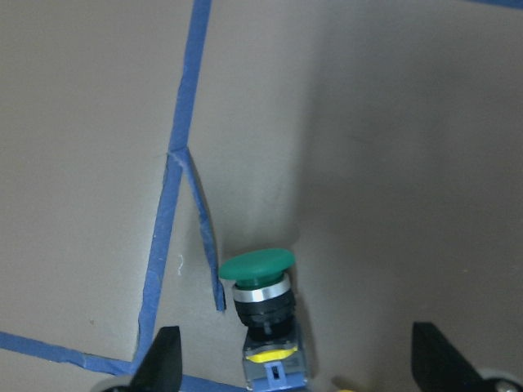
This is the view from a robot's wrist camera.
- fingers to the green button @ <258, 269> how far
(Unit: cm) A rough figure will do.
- Approximately 3 centimeters.
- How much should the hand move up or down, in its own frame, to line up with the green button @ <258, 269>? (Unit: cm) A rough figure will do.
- 2 centimeters up.
